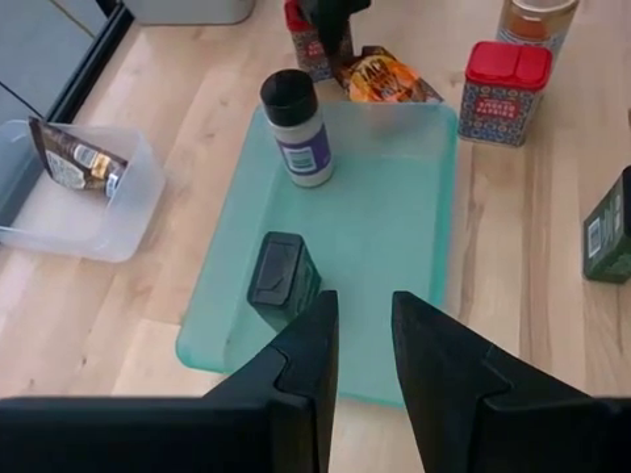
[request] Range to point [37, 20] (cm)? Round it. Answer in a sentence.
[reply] Point [37, 20] sits about 231cm away.
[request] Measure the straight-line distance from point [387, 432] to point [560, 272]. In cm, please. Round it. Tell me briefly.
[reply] Looks like 19cm.
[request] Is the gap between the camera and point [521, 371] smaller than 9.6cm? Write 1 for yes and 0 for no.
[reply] 1
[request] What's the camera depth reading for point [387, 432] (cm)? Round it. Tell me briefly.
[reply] Approximately 32cm.
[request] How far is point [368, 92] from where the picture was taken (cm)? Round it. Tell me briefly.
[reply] 46cm or so.
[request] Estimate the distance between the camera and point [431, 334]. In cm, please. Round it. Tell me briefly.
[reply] 8cm from the camera.
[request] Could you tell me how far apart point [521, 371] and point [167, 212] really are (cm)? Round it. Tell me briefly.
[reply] ~43cm
